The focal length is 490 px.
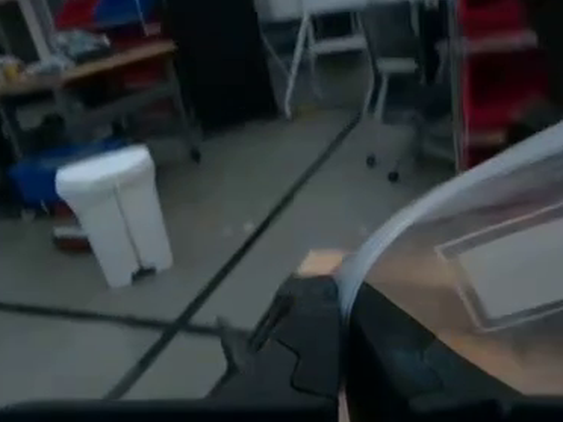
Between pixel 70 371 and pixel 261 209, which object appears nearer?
pixel 70 371

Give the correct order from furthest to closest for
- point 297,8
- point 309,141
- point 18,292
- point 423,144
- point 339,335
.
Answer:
point 297,8 > point 309,141 > point 423,144 > point 18,292 > point 339,335

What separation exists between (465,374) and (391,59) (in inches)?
120.79

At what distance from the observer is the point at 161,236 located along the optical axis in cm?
252.3

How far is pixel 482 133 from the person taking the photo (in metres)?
1.76

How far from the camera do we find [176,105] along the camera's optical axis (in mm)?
3817

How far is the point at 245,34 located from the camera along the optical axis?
4436 mm

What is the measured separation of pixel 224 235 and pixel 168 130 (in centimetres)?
212.5

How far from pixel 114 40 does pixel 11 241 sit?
2.04 m

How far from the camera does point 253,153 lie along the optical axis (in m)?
4.01

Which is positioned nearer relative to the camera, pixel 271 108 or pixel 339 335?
pixel 339 335

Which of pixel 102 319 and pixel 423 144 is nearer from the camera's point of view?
pixel 102 319

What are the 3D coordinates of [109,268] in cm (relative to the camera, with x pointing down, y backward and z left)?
(28.8, -247.1, 85.6)

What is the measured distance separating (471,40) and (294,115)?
3.31m

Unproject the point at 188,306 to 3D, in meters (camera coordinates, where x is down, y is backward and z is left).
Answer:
(0.429, -2.218, 0.417)

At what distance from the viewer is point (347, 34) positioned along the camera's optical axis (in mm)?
4614

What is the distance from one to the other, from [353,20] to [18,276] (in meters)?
3.49

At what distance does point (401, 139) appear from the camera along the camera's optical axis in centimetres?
366.2

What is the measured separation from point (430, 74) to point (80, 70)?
7.034ft

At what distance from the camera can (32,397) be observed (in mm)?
1865

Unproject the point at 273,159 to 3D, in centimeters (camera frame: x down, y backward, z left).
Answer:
(-39.7, -380.7, 6.1)

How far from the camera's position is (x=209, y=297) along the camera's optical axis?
2.26m

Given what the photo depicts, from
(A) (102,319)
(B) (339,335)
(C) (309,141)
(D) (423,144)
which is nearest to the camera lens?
(B) (339,335)
